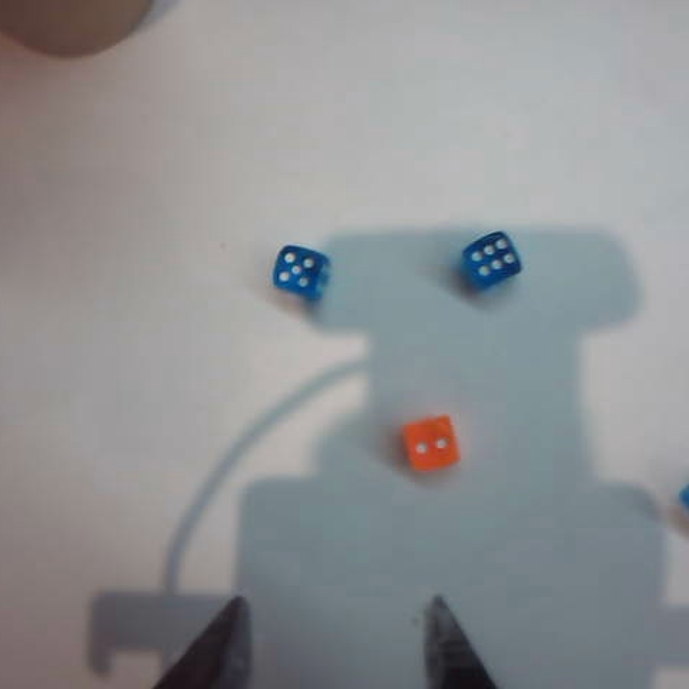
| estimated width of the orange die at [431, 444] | 13mm |
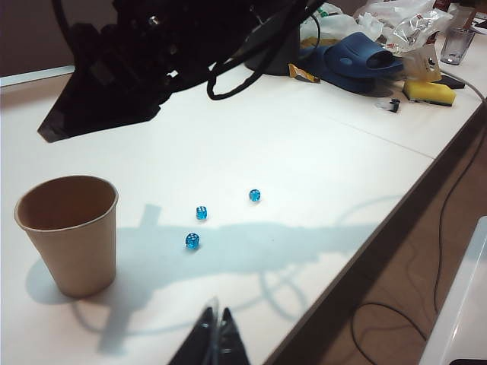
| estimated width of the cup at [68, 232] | 69mm |
